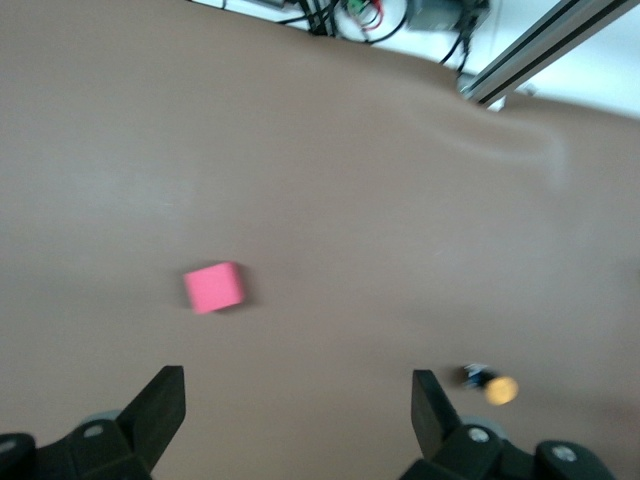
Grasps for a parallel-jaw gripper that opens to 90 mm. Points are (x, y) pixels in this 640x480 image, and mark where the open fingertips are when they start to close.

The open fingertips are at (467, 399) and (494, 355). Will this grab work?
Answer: No

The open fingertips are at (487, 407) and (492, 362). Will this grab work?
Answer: Yes

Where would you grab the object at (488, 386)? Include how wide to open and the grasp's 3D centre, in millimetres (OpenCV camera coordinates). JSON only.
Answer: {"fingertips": [[479, 406], [506, 363]], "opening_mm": 78, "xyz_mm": [258, 214, 586]}

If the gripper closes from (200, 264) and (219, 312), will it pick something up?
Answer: Yes

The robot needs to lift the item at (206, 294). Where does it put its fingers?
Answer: [[189, 294], [246, 277]]

